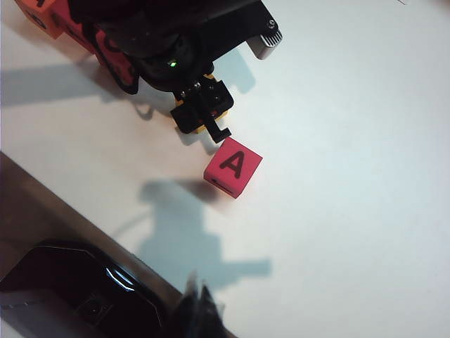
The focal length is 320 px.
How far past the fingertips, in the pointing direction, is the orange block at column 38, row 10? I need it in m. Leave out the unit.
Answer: 0.366
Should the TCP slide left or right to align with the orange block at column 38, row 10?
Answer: left
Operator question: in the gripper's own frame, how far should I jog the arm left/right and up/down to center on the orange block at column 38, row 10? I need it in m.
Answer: left: 0.232, up: 0.041
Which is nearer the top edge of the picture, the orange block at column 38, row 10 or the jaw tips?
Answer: the orange block at column 38, row 10
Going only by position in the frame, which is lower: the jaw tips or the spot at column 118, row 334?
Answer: the spot at column 118, row 334
